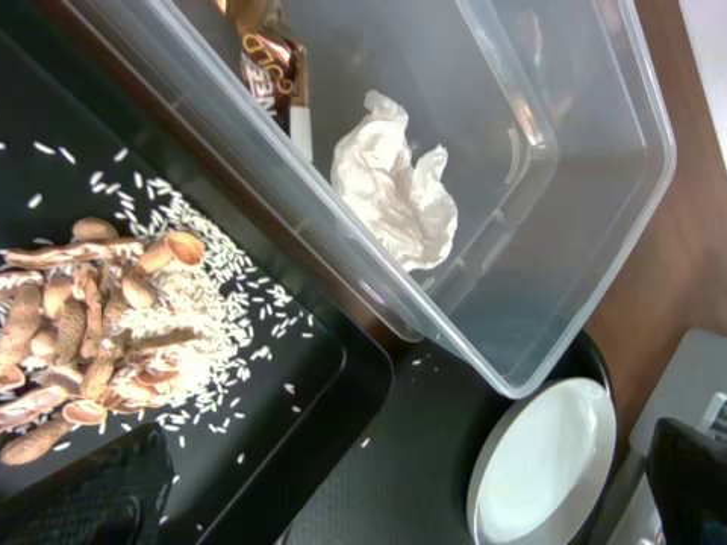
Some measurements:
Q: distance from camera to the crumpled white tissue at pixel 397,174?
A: 25 cm
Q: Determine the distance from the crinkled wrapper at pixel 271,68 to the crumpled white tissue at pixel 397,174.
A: 8 cm
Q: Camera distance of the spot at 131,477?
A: 9 cm
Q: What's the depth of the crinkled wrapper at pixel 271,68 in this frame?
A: 22 cm
